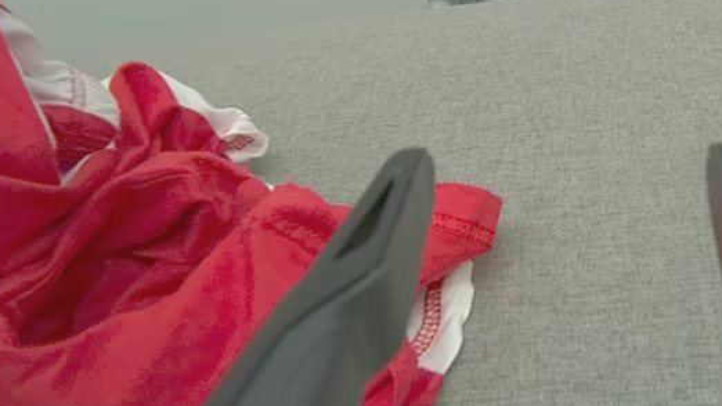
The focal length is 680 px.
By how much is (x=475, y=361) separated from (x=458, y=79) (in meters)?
0.17

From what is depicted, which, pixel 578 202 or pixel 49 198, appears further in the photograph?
pixel 578 202

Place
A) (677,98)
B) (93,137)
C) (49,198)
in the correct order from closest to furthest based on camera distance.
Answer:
(49,198) < (93,137) < (677,98)

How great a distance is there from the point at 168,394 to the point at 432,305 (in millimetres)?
80

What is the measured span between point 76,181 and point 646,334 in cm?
17.9

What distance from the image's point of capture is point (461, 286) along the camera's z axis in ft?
0.78

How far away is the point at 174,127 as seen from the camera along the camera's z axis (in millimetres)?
290

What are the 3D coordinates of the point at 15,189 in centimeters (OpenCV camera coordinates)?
(-9.0, -0.5, 21.2)

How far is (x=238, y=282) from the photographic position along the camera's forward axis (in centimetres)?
22.0

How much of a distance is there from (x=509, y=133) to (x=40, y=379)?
0.19 meters

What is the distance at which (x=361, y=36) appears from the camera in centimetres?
42.9

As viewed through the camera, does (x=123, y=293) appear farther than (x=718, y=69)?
No

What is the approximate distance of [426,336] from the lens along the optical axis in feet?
0.75

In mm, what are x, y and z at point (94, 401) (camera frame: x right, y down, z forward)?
(-65, 49, 201)

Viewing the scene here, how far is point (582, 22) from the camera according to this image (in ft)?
1.21

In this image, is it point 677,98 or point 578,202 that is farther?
point 677,98

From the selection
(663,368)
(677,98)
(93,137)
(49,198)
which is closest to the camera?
(663,368)

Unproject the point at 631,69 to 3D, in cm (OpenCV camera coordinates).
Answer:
(13.0, -6.4, 31.2)

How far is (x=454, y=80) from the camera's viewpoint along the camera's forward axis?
0.35 m

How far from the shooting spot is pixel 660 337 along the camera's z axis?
204mm

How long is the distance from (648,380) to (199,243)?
0.499 ft

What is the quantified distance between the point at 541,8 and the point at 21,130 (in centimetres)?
29.3

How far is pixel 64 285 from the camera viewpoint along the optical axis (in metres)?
0.24
